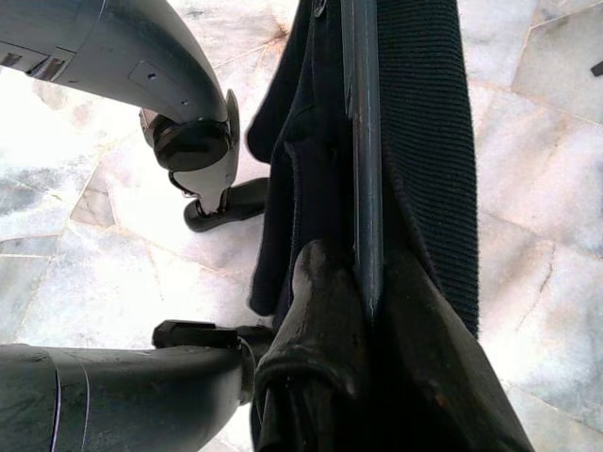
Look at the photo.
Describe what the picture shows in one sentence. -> A dark gripper is close to a dark bar with black ribbed fabric draped over it, with grey and black robot parts on the left and a pale marble-like tiled floor below.
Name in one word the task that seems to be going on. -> Hanging
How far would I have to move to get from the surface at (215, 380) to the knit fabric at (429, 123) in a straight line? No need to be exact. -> Around 270 millimetres.
